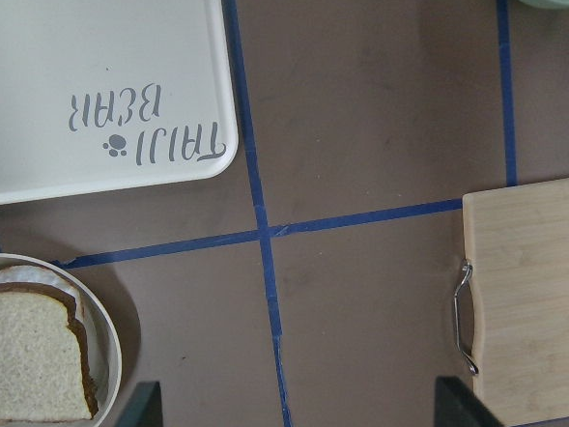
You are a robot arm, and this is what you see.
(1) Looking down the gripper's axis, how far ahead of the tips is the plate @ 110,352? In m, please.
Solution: Around 0.251 metres forward.
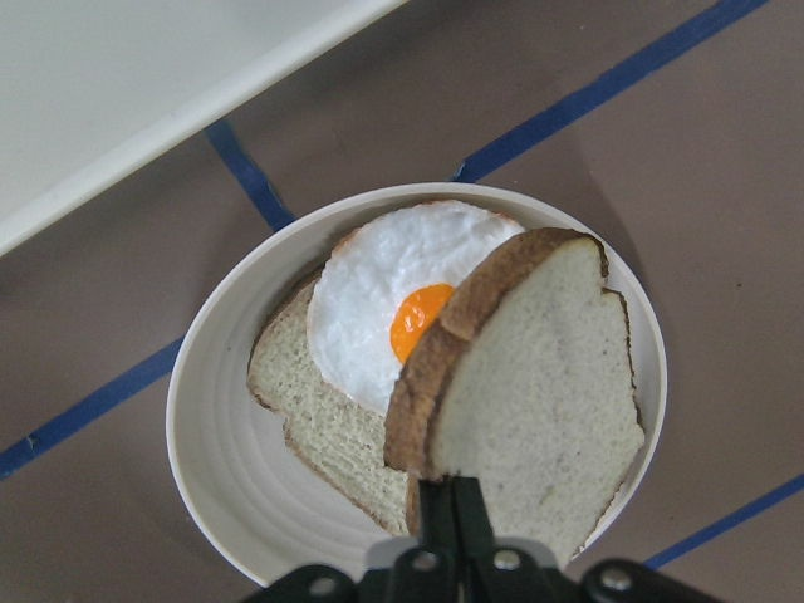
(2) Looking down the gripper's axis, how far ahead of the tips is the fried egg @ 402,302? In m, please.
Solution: Around 0.054 metres forward.
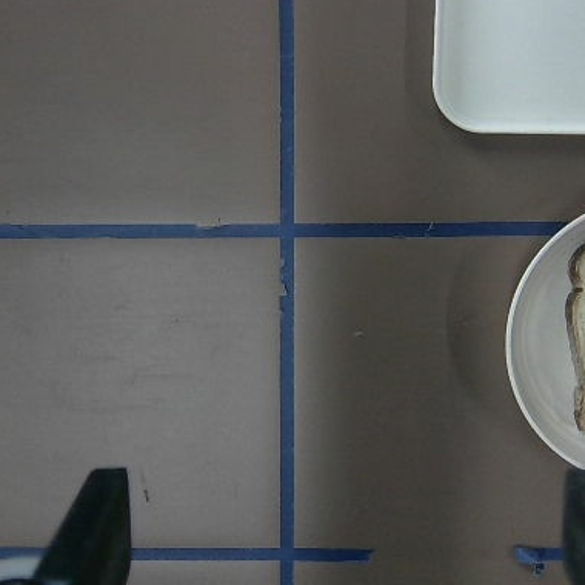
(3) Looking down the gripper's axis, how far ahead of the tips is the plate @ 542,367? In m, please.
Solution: Around 0.333 metres forward.
